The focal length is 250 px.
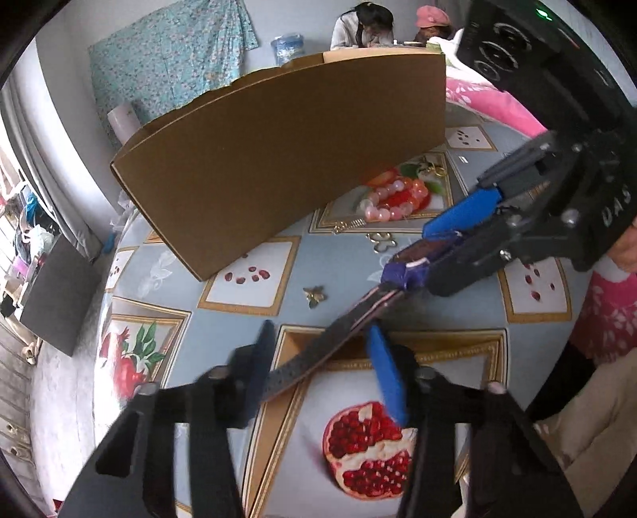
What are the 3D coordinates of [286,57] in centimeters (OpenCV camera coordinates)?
(-22.6, -150.4, 126.4)

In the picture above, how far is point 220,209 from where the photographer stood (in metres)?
0.141

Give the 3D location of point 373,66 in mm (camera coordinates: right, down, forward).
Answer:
(39, -141, 125)

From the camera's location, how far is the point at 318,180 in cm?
17.0

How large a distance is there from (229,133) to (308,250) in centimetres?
9.1

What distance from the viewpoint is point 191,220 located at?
0.439 ft

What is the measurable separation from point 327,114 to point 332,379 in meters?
0.157

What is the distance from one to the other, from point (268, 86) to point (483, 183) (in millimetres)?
121

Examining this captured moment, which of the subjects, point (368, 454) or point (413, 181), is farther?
point (413, 181)

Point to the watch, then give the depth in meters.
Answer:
(402, 270), 0.115 meters

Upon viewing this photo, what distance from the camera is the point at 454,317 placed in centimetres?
11.4

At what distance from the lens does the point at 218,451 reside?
0.044 m

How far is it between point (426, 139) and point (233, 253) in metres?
0.212

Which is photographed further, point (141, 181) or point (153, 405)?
point (141, 181)

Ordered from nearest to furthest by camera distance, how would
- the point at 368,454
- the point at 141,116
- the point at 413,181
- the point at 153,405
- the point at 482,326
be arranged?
the point at 153,405 < the point at 368,454 < the point at 482,326 < the point at 413,181 < the point at 141,116

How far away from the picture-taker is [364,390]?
0.340ft

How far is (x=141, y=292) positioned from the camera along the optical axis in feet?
0.589

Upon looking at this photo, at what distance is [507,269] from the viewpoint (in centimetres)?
12.0
